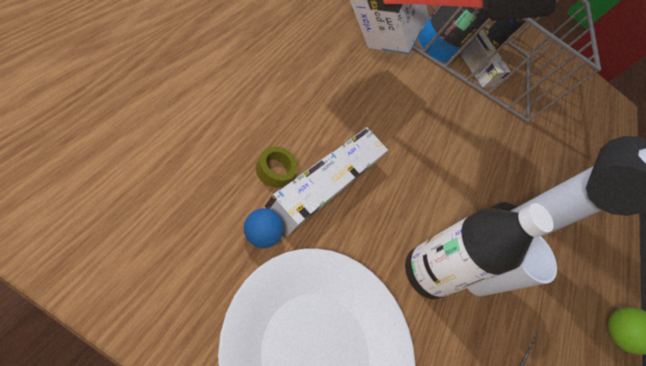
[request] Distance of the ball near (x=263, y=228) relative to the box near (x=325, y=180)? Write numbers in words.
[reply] four inches
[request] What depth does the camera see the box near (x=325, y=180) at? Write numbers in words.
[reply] nineteen inches
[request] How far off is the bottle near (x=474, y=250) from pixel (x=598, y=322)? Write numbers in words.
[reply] fourteen inches
